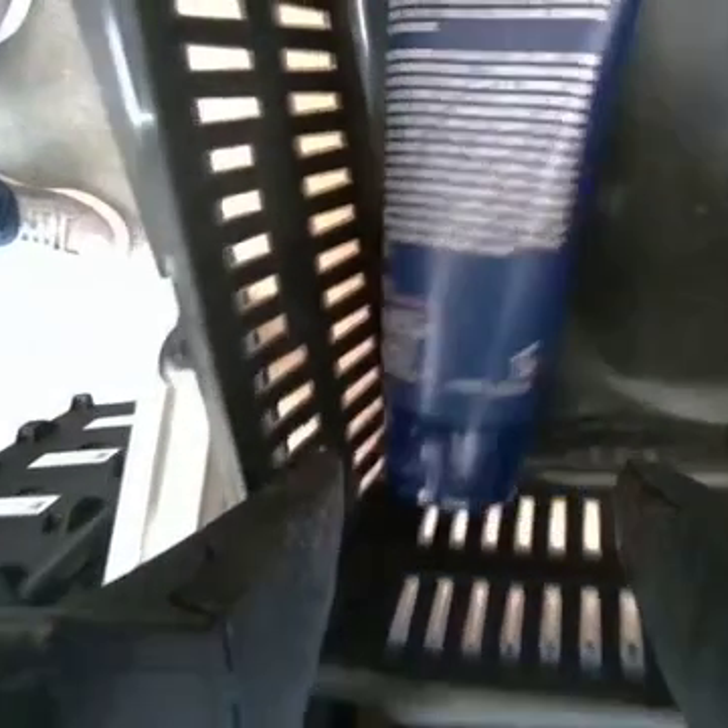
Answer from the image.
Measured left/right from the fingertips, the blue tube sits 0.3 centimetres to the right.
In the pointing direction, the distance still to close between the jaws and the blue tube is 2.1 centimetres.
On the wrist cam picture, the blue tube is away from where the fingers aim, vertically, by 6.4 centimetres up.
